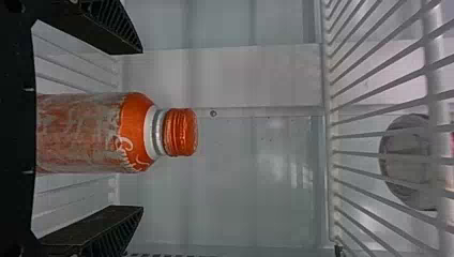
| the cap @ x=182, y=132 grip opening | 26 mm |
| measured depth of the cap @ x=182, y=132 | 165 mm |
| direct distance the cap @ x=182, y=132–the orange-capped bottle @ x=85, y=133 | 65 mm |
